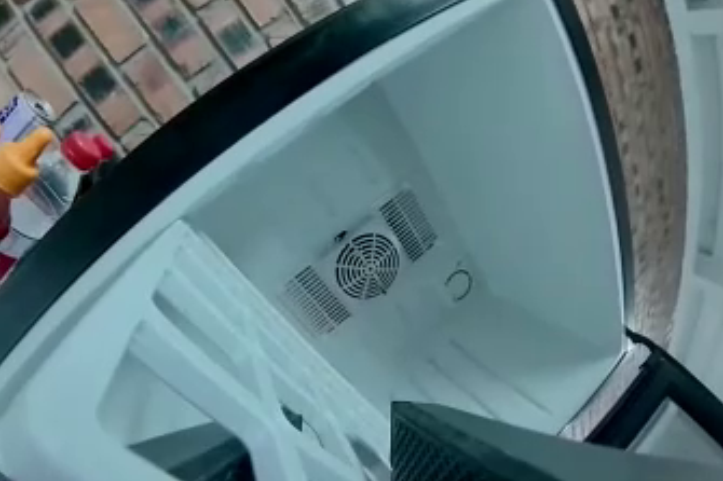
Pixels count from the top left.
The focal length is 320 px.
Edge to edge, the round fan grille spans 7.6 cm.
